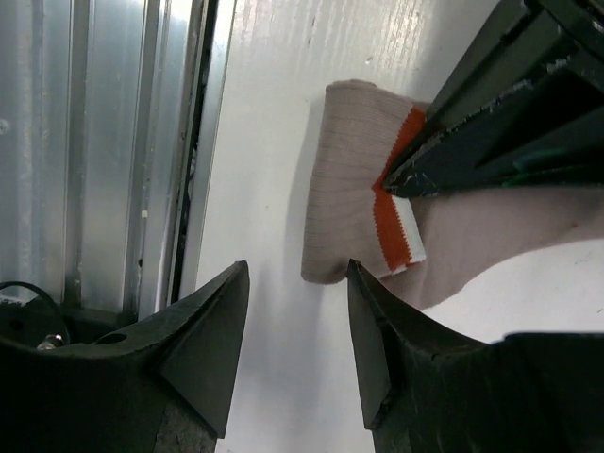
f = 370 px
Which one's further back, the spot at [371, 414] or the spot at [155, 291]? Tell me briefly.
the spot at [155, 291]
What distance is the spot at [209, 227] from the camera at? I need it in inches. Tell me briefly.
7.2 inches.
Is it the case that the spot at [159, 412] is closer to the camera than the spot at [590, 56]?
yes
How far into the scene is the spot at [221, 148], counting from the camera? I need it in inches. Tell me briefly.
I'd say 6.7 inches.
